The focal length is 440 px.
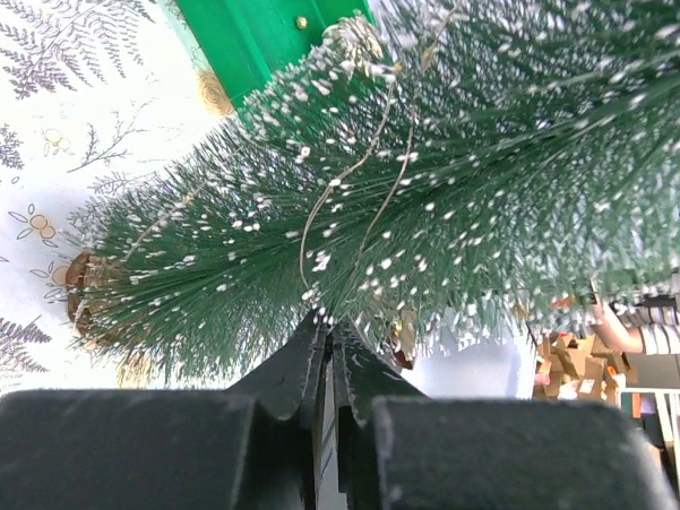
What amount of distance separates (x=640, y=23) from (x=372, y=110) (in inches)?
2.29

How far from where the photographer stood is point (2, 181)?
0.27 m

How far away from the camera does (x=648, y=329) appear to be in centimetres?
136.0

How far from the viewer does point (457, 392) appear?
0.70 metres

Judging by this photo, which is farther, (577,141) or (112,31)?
(112,31)

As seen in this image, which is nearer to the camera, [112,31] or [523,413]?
[523,413]

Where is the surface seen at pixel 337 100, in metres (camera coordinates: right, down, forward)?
(-0.001, -0.041, 0.117)

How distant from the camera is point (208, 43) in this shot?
1.293 feet

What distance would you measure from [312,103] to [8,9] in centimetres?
28.9

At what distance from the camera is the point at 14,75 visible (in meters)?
0.28

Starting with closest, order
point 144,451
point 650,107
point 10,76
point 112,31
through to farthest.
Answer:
point 144,451, point 650,107, point 10,76, point 112,31

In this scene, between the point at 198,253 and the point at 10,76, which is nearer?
the point at 198,253

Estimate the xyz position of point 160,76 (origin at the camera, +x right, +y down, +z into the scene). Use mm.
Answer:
(-150, -149, 365)

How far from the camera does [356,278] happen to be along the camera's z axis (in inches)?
4.82

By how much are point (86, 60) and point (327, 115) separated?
11.37 inches

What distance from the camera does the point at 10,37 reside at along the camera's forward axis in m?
0.28

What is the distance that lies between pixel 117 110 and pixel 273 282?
0.27m

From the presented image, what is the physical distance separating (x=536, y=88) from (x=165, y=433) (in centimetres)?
9.9

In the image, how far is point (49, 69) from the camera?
29.7cm

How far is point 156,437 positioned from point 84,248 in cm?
30.7

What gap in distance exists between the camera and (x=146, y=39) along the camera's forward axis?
36.0cm

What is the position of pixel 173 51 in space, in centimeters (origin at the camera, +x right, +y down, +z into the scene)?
(-14.4, -17.6, 37.9)

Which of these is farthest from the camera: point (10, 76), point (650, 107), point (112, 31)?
point (112, 31)
